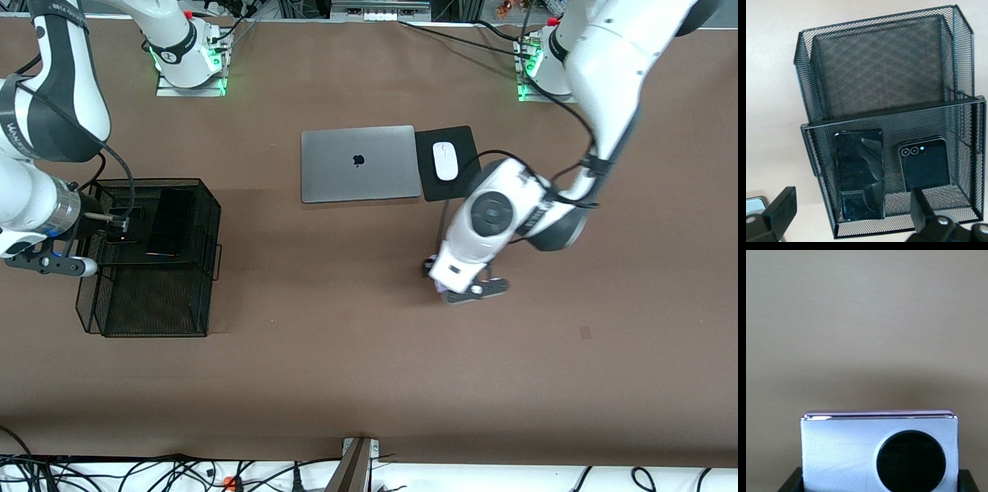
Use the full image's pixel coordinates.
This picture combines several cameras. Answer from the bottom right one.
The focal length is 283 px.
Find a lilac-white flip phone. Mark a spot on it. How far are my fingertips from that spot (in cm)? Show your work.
Where the fingertips would meet: pixel (883, 478), depth: about 16.4 cm
Lilac-white flip phone: pixel (880, 474), depth: about 12.6 cm
Forward = object depth - fingertip depth = 12.6 - 16.4 = -3.8 cm
Right of the fingertips: about 0.1 cm
Down from the fingertips: about -1.6 cm
Straight-line distance = sqrt(forward^2 + right^2 + down^2) = sqrt((-3.8)^2 + 0.1^2 + (-1.6)^2) = 4.1 cm
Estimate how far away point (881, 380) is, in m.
0.230
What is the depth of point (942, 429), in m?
0.128
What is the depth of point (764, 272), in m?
0.219
